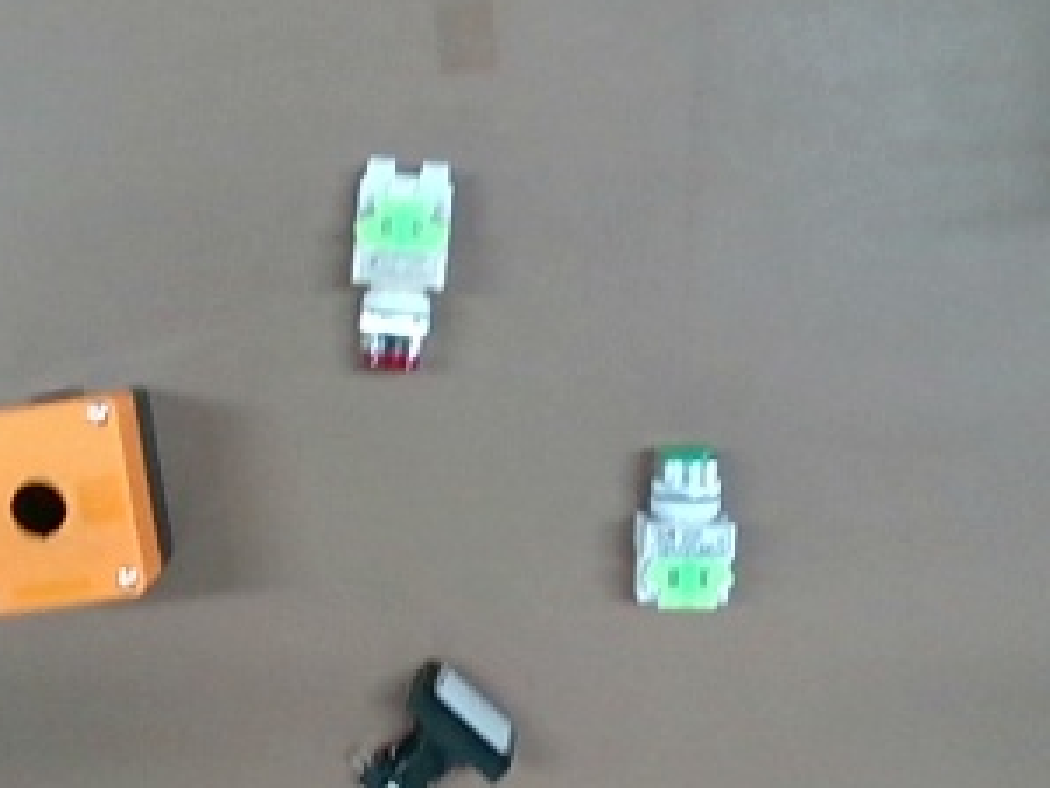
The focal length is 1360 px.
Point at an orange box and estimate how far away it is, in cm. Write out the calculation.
Location: (50, 485)
Endpoints: (38, 404), (70, 605)
Apparent size = √((70 − 38)² + (605 − 404)²) = 204 px
Actual size ≈ 7.7 cm
Distance from the camera = focal length × actual size / apparent size = 1360 × 7.7 / 204 = 51.3 cm
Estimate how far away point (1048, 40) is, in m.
0.55
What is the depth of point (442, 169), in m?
0.54
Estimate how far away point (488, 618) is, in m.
0.58
